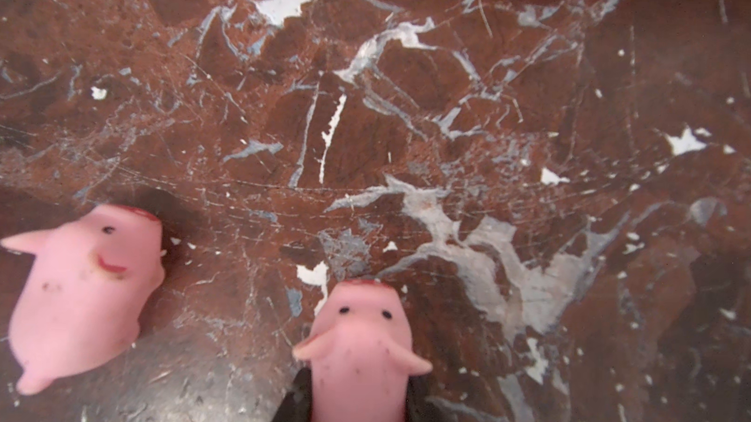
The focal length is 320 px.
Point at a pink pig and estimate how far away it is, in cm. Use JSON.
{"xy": [95, 274], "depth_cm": 8.6}
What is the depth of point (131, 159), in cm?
11.8
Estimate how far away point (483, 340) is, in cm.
10.3
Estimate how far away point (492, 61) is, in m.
0.120
